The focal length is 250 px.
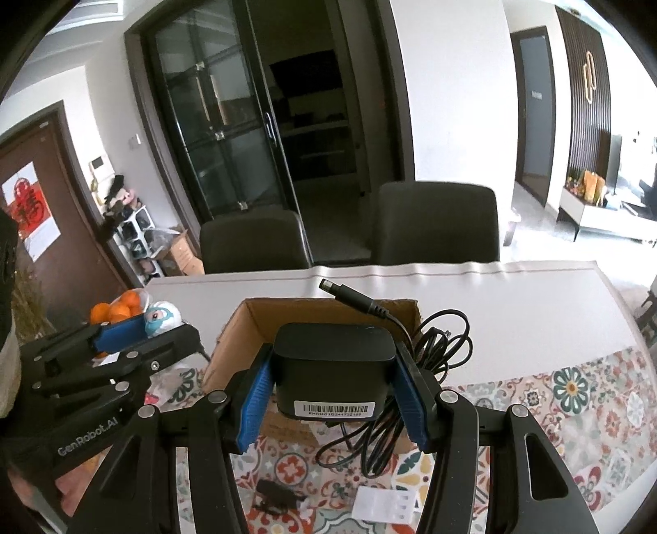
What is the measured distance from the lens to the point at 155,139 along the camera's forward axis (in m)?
1.156

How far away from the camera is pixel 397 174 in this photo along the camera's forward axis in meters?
1.389

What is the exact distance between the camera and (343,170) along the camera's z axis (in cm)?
300.0

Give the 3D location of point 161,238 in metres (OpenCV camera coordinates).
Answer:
(-1.242, -0.323, 1.525)

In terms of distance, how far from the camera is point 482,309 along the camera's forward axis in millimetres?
429

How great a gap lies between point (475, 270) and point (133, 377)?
1.956ft

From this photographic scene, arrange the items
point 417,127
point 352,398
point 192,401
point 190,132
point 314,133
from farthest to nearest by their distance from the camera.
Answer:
point 314,133 → point 190,132 → point 417,127 → point 192,401 → point 352,398

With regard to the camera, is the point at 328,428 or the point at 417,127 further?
the point at 417,127

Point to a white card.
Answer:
(382, 501)

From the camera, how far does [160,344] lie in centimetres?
10.9

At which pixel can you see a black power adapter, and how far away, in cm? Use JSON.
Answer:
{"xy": [335, 370], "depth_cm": 9.9}

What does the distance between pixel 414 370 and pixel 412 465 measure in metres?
0.282

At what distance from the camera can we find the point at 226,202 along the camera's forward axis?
158.8 centimetres

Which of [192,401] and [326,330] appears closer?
[326,330]

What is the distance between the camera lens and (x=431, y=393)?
75mm

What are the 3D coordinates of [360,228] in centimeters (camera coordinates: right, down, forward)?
(23.8, -46.1, 210.4)

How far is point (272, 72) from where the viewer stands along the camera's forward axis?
85.97 inches

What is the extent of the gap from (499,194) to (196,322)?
1559 mm

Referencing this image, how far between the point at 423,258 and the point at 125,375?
2.395 ft
